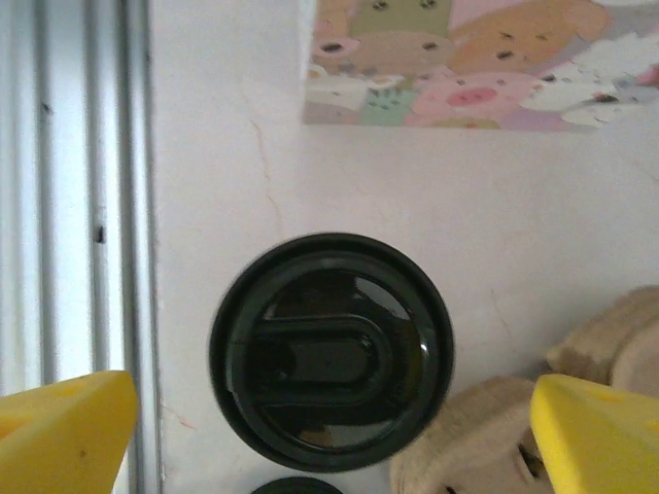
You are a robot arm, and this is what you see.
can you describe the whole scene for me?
two yellow gripper fingers reach in from the lower left and right, with a shiny black lid between them on a light surface with faint reddish veins. ridged silvery metal runs down the left side, and a colorful print of cartoon animals sits at the top. a brown, rough-looking molded object is at the lower right, and part of another dark round thing peeks in at the bottom.

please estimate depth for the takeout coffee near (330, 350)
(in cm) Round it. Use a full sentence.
The takeout coffee near (330, 350) sits 14 centimetres from the camera.

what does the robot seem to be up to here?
it looks like it's lining up to grab a lidded cup.

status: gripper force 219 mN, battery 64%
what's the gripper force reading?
219 mN

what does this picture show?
a top-down view of a pale surface with a round black lid in the middle, something brown at the lower right, and a cartoon animal print at the top.

